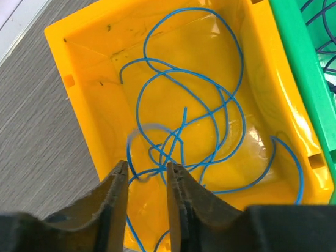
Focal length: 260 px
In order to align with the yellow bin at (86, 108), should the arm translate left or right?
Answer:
I'd say left.
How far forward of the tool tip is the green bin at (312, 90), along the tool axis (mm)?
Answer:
Still 16 millimetres.
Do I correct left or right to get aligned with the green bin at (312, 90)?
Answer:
Should be right.
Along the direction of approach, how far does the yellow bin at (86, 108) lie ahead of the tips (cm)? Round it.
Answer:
The yellow bin at (86, 108) is 3 centimetres ahead.
